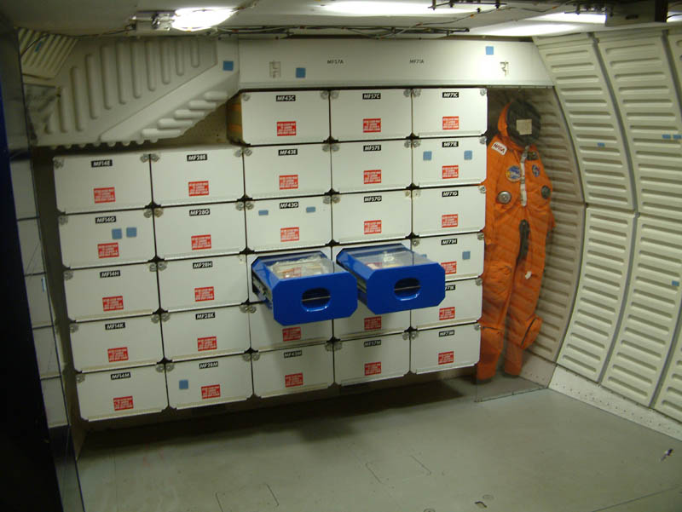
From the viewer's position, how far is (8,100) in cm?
256

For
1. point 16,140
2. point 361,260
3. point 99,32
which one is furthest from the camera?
point 361,260

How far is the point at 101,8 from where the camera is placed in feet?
11.4

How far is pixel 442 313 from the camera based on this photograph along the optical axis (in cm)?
586

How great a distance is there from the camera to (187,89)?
16.2 feet

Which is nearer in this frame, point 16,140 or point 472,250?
point 16,140

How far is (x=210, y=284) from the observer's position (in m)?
5.21

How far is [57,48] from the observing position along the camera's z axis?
4.43 meters

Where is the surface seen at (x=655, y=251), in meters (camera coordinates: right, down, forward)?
(2.57, -0.03, 5.44)

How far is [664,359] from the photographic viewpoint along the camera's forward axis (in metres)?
5.38

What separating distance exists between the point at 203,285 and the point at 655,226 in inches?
145

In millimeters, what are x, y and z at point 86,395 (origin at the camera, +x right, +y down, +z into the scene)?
(-1953, 1073, 5121)

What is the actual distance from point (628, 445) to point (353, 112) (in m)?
3.43

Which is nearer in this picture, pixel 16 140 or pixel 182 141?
pixel 16 140

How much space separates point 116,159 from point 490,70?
10.2 feet

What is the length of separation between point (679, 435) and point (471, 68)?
3.40 meters

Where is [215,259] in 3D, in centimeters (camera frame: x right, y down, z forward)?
(-98, 3, 518)

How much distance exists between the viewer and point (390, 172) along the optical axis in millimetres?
5441

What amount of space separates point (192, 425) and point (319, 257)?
1.91m

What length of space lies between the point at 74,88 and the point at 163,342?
1993 millimetres

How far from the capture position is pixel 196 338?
5266mm

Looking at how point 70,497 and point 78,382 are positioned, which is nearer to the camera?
point 70,497

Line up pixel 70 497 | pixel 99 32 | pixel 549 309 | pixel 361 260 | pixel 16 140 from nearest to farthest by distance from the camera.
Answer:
1. pixel 16 140
2. pixel 70 497
3. pixel 99 32
4. pixel 361 260
5. pixel 549 309
